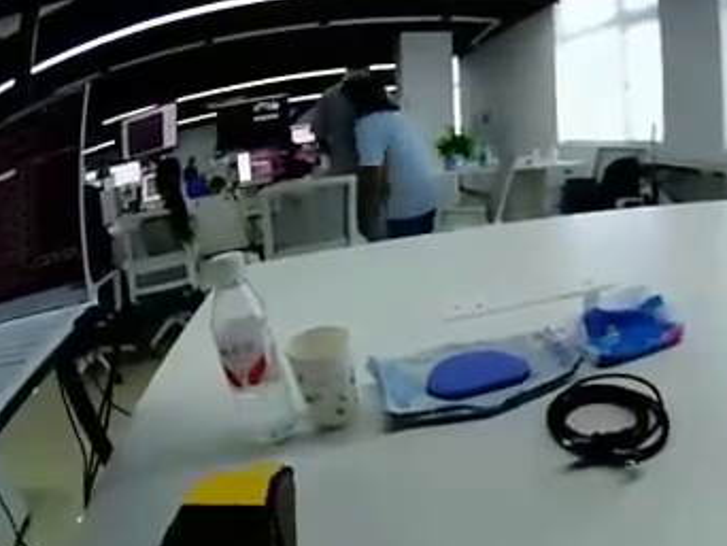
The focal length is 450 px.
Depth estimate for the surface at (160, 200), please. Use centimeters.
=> 278.4 cm, roughly.
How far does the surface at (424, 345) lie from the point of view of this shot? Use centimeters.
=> I'd estimate 57.0 cm.
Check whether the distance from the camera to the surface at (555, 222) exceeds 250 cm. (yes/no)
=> No.
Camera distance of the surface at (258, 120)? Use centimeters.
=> Its depth is about 332.9 cm.
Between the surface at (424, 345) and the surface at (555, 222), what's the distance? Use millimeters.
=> 781 mm or so.
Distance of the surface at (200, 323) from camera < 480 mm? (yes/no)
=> No.
